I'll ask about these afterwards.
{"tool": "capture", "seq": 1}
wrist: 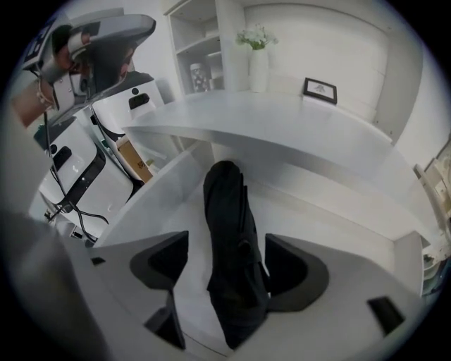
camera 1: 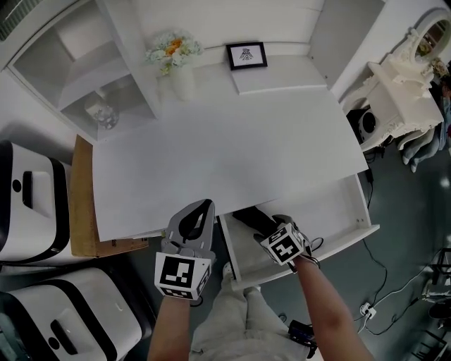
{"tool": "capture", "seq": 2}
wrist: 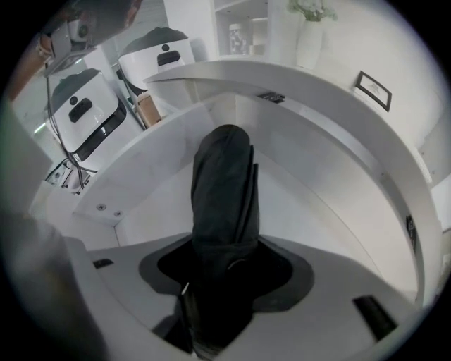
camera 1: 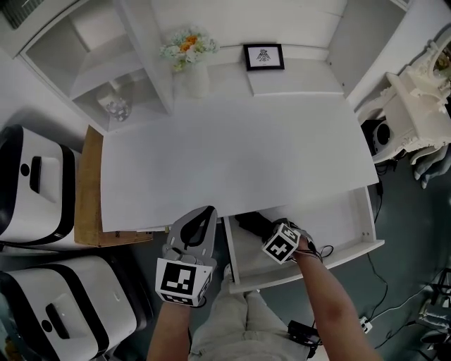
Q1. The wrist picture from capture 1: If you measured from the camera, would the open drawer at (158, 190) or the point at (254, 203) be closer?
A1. The open drawer at (158, 190)

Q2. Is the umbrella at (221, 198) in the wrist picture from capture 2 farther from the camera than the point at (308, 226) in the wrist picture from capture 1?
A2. No

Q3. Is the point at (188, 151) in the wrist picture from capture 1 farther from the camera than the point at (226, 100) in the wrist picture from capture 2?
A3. Yes

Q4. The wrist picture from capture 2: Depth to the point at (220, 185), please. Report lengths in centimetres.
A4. 8.5 cm

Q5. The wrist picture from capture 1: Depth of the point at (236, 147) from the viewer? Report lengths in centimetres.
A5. 9.8 cm

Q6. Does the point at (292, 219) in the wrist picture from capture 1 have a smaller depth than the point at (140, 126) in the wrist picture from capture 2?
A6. Yes

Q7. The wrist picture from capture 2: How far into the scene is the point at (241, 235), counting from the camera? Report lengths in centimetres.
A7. 8.2 cm

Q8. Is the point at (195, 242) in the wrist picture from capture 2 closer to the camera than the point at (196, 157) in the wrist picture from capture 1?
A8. Yes

